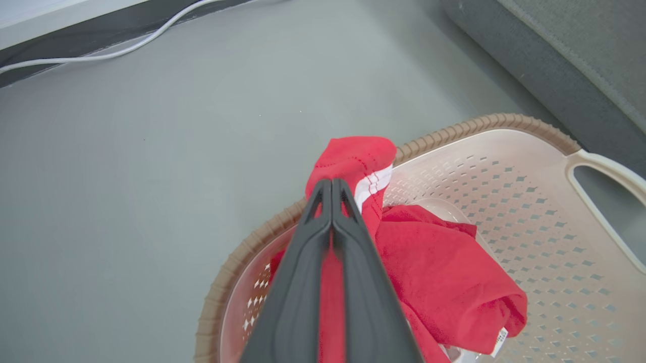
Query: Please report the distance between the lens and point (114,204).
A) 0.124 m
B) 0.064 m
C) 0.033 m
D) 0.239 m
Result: D
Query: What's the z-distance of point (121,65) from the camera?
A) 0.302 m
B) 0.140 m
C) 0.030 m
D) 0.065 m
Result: A
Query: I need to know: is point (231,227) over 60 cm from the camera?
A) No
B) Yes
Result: A
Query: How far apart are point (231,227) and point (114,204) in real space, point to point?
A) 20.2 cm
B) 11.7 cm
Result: B
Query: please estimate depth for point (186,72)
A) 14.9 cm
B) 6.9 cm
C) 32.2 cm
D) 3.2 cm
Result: C
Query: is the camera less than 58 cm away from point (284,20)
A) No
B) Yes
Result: B
